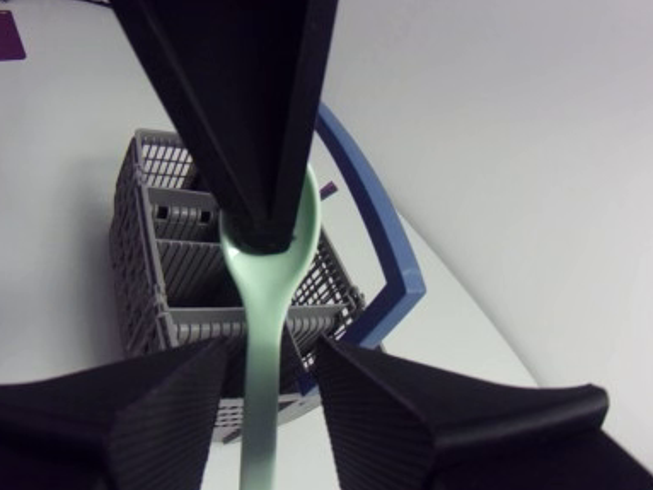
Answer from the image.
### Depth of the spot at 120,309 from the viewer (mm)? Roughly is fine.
269 mm

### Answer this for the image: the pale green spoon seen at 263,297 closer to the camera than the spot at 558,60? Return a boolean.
True

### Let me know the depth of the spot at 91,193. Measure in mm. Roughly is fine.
345 mm

